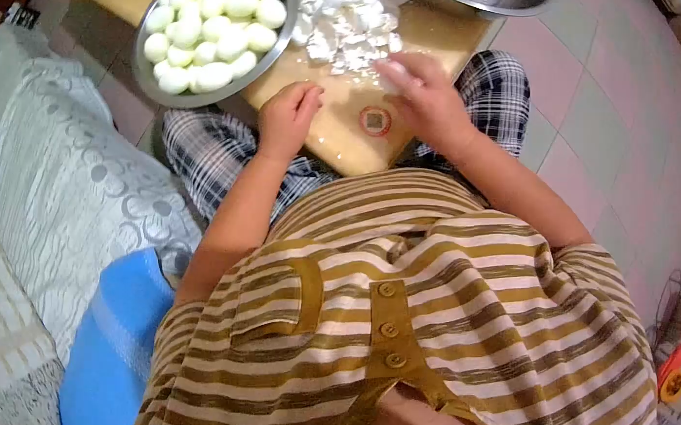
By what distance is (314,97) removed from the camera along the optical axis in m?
0.387

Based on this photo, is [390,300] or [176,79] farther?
[176,79]

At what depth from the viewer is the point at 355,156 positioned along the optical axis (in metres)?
0.440

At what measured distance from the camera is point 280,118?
372 millimetres

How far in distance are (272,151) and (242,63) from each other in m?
0.139

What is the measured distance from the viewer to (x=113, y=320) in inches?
14.40

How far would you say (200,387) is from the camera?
17.0 cm

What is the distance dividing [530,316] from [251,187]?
0.344m

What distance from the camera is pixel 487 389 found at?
13.7cm

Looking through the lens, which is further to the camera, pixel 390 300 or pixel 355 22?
pixel 355 22

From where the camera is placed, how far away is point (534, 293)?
0.634 ft

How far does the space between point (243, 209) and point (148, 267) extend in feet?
0.913

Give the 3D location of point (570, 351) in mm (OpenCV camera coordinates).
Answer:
(157, 94, 142)

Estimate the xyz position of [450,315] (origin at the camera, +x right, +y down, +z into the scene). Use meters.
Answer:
(0.076, 0.070, 0.189)

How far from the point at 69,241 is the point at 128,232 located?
0.217 metres

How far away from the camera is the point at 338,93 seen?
0.432m

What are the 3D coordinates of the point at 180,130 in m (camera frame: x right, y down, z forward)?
(-0.228, -0.118, 0.378)

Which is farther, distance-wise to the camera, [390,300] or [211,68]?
[211,68]

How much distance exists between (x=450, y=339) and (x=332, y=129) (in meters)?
0.342

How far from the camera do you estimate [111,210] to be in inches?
19.41

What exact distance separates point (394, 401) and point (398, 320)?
0.062 meters
